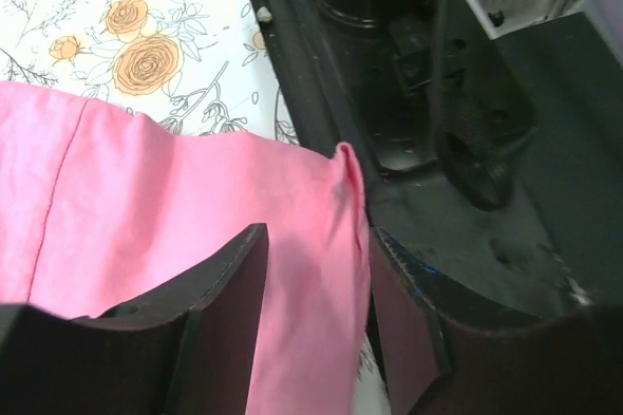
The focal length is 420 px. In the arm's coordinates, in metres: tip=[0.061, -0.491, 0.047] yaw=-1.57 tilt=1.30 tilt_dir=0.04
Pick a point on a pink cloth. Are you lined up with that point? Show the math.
Pink cloth: pixel (110, 204)
Spot straight below the gripper: (325, 248)
Error right in the image ≈ -0.100 m
Error up in the image ≈ 0.024 m
Image right, in the arm's axes = (cos(yaw), sin(yaw)) = (cos(-1.57), sin(-1.57)) = (0.001, -1.000)
Image up, in the arm's axes = (-sin(yaw), cos(yaw)) = (1.000, 0.001)
Move = error right * image right + error up * image up = -0.100 * (0.001, -1.000) + 0.024 * (1.000, 0.001) = (0.024, 0.100) m
New position = tip + move = (0.061, -0.491) + (0.024, 0.100) = (0.085, -0.391) m
Distance to move = sqrt(0.024^2 + 0.100^2) = 0.103 m
Lined up (within 0.02 m)? 0.103 >= 0.02, so no
